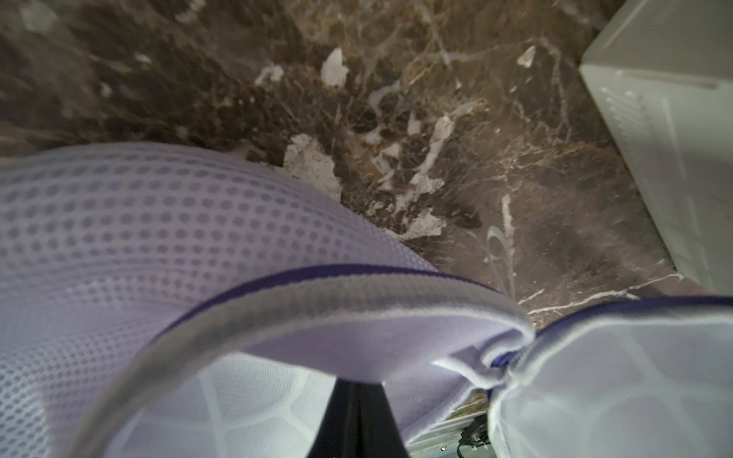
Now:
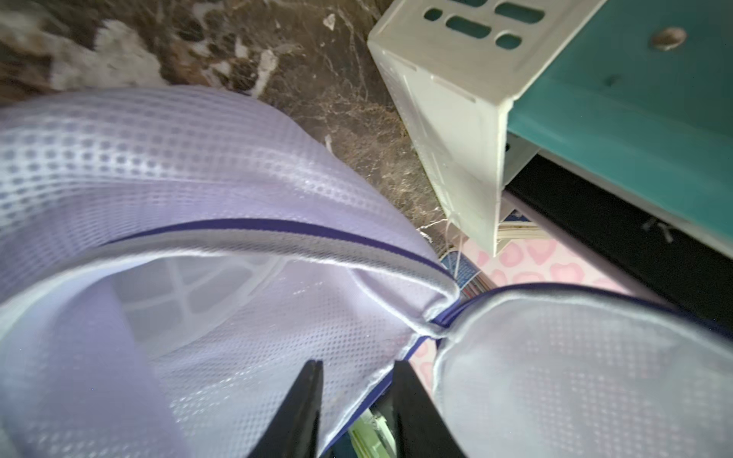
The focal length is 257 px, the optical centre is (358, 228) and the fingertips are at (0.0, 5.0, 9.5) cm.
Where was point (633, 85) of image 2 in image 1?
out of view
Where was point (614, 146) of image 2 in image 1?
out of view
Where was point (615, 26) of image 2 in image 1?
out of view
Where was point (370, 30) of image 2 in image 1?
[587, 48]
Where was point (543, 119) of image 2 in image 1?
out of view
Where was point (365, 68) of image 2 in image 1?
[570, 101]
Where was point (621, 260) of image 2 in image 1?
out of view
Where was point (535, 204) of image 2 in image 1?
out of view
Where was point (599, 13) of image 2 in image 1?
out of view
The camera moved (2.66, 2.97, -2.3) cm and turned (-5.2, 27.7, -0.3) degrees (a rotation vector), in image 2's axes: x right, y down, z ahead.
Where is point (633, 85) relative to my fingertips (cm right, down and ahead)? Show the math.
Same point in image 1: out of view, so can't triangulate
Depth ≈ 8.7 cm
Right of the camera ≈ 9.4 cm
Down from the camera ≈ -4.5 cm
From the fingertips = (right, down, depth) − fingertips = (9.4, -4.5, 8.7) − (0.0, 5.0, 9.5) = (9.4, -9.5, -0.8) cm
Between the fingers? no
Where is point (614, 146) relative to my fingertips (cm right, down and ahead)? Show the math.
Same point in image 1: out of view, so can't triangulate
Depth ≈ 8.7 cm
Right of the camera ≈ 8.8 cm
Down from the camera ≈ -2.6 cm
From the fingertips = (right, down, depth) − fingertips = (8.8, -2.6, 8.7) − (0.0, 5.0, 9.5) = (8.8, -7.6, -0.8) cm
Between the fingers? no
